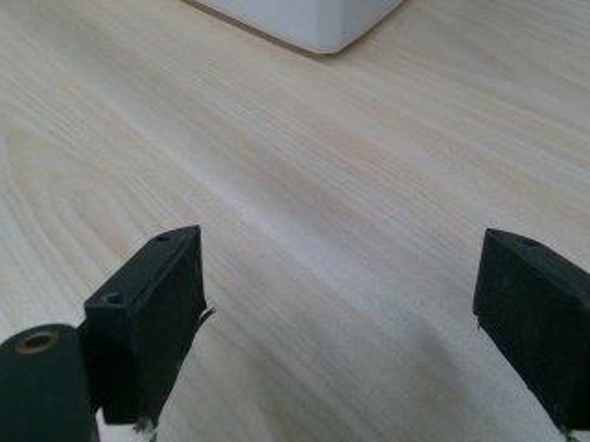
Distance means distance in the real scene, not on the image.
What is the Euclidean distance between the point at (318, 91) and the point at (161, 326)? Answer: They're about 13.7 cm apart.
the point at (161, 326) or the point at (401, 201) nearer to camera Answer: Pretty sure it's the point at (161, 326).
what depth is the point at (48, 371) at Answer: It's about 5.6 cm away.
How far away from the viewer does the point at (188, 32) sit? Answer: I'd say 20.7 cm.
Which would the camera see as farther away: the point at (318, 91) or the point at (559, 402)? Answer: The point at (318, 91) sits farther back.
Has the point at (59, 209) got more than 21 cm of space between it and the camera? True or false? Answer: false
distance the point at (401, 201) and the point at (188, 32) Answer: Around 14.4 cm, point to point.
